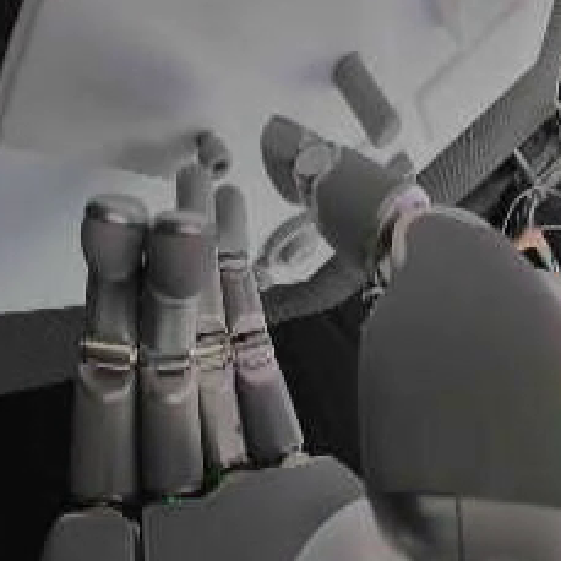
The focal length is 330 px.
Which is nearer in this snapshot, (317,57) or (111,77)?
(111,77)

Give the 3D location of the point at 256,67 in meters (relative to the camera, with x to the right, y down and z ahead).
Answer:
(-0.012, -0.076, 0.136)

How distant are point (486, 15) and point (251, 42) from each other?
0.179 m

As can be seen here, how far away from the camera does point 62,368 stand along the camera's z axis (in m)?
0.265

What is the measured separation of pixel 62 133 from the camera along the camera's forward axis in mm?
107

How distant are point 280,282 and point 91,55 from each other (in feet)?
1.096

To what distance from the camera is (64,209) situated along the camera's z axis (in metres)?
0.138

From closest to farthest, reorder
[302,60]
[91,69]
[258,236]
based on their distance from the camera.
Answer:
1. [91,69]
2. [302,60]
3. [258,236]

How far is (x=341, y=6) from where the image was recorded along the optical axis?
12.9 cm

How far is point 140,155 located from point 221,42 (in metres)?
0.055

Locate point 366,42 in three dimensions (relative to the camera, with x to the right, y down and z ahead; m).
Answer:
(0.045, -0.103, 0.156)

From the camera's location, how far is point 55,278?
16.9 cm

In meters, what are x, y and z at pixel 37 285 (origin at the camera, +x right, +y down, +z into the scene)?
(-0.141, 0.003, 0.164)

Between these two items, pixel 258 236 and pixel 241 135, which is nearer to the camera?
pixel 241 135

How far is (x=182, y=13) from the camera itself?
3.89 inches

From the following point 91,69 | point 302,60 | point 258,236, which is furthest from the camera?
point 258,236

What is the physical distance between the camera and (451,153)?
0.390 metres

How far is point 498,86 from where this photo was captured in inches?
11.37

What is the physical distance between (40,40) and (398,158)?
0.263 meters

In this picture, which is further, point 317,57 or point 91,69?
point 317,57

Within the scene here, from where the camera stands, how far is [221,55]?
0.399 ft

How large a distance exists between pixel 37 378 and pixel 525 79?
60.0 centimetres

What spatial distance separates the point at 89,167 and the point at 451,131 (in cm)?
34.8
